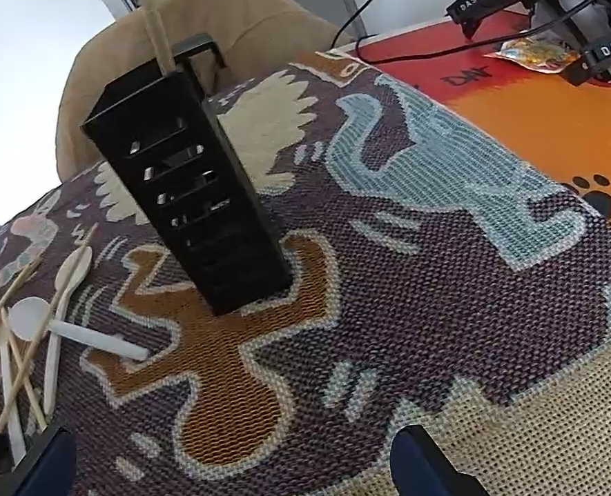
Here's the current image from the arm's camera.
<question>What's the depth of pixel (68, 320) in this frame? Roughly is fine.</question>
<answer>Maybe 11 in.</answer>
<question>What's the depth of the holder at pixel (196, 192) in this frame? Roughly is fine.</question>
<answer>Maybe 7 in.</answer>
<question>What's the depth of pixel (74, 190) in this frame? Roughly is fine.</question>
<answer>Maybe 19 in.</answer>
<question>What's the depth of pixel (54, 108) in this frame? Roughly is fine.</question>
<answer>Maybe 59 in.</answer>
<question>What's the depth of pixel (34, 174) in this frame? Roughly is fine.</question>
<answer>Maybe 63 in.</answer>
<question>What's the depth of pixel (492, 412) in this frame? Roughly is fine.</question>
<answer>Maybe 5 in.</answer>
<question>Give me the depth of pixel (119, 306). Roughly is fine.</question>
<answer>The camera is 10 in from pixel (119, 306).</answer>
<question>Depth of pixel (506, 256) from the viewer? Roughly is fine.</question>
<answer>It's roughly 7 in from the lens.</answer>
